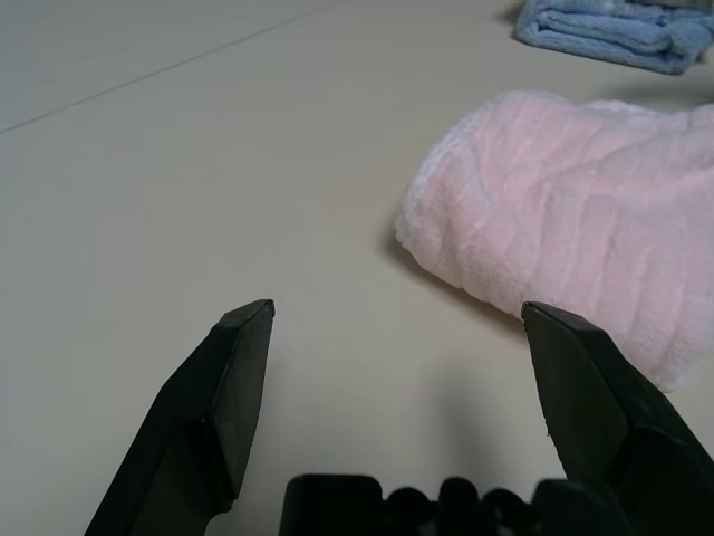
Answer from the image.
Input: Let me check the distance from the surface at (35, 303) to the towel located at (580, 235).
(A) 23 centimeters
(B) 8 centimeters
(C) 14 centimeters
(D) 39 centimeters
Output: (A) 23 centimeters
Input: Is the surface at (258, 457) farther from the camera than the surface at (411, 354), or is it the other way around?
(A) the surface at (411, 354)
(B) the surface at (258, 457)
Output: (A) the surface at (411, 354)
Input: Which object has the greater depth, the surface at (175, 64) or the towel located at (580, 235)?
(A) the surface at (175, 64)
(B) the towel located at (580, 235)
Output: (A) the surface at (175, 64)
Input: How far away does the surface at (571, 228) sit from the point where this was shot?
(A) 4 centimeters
(B) 8 centimeters
(C) 17 centimeters
Output: (C) 17 centimeters
Input: How far from the camera would you say the surface at (35, 303) is?
(A) 30 centimeters
(B) 12 centimeters
(C) 7 centimeters
(D) 19 centimeters
Output: (D) 19 centimeters
